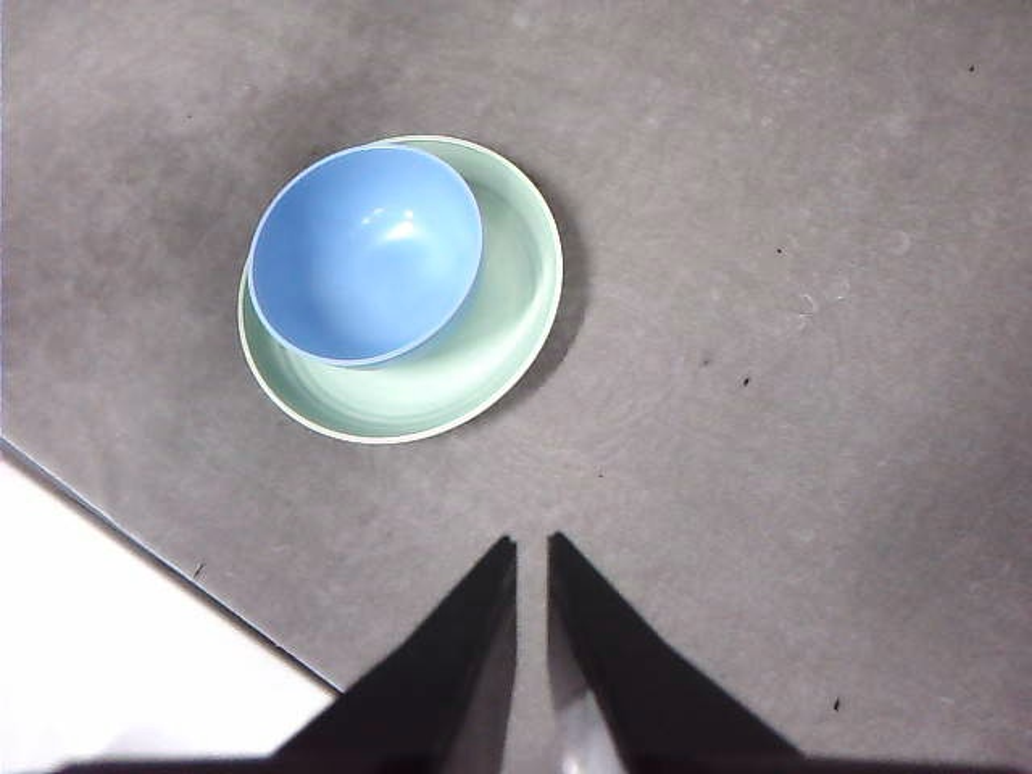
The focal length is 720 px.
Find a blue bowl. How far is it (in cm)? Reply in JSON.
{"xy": [363, 262], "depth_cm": 45.9}
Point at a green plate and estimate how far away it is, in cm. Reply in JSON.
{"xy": [428, 391], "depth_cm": 42.6}
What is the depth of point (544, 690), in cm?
37.4
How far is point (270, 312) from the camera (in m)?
0.413
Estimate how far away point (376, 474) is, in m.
0.427
